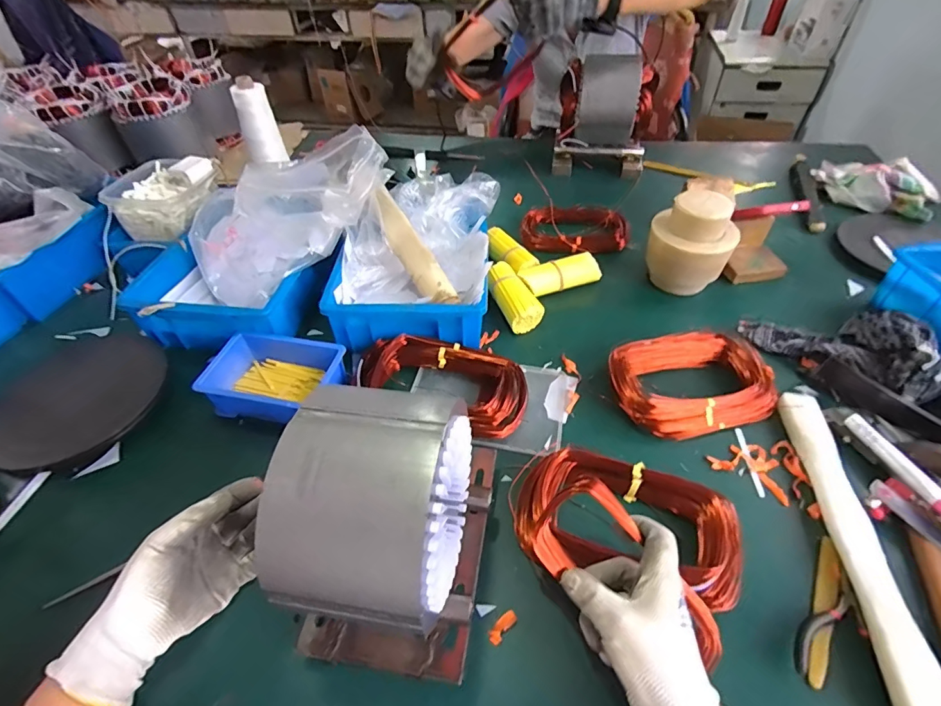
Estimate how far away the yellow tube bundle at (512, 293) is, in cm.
63.5
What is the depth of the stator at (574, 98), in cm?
88.0
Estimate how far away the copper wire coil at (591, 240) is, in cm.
75.7
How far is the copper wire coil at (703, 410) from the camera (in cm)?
52.4
